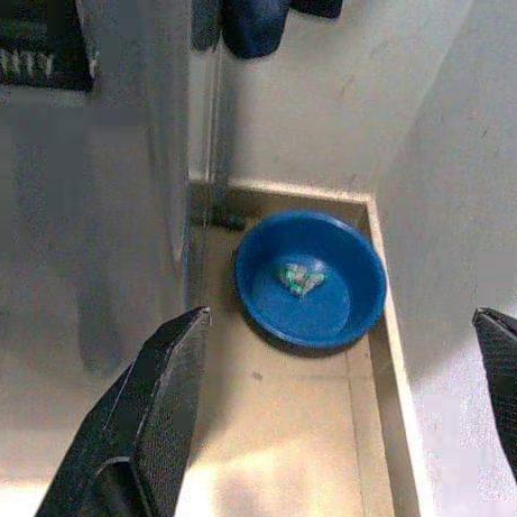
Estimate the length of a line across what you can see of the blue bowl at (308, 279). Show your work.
True size ≈ 25.7 cm
Opposite edges: (236, 279), (385, 279)
Size in pixels = 385 − 236 = 149 px
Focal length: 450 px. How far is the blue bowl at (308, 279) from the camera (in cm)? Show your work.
Depth = focal length × true size / size in pixels = 450 × 25.7 / 149 = 77.6 cm
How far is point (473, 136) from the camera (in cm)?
54.5
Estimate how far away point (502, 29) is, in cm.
50.5
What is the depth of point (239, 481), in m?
0.664
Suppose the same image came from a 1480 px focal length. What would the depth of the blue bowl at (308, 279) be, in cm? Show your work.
Depth = focal length × true size / size in pixels = 1480 × 25.7 / 149 = 255.3 cm
